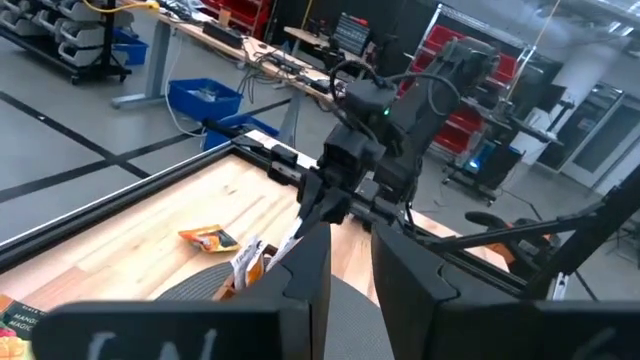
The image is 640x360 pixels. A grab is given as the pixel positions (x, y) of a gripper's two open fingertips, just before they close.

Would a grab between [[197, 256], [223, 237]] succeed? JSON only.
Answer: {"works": true}

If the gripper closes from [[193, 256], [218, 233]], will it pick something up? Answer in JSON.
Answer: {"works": true}

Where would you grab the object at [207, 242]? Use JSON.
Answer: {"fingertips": [[177, 228], [222, 261]]}

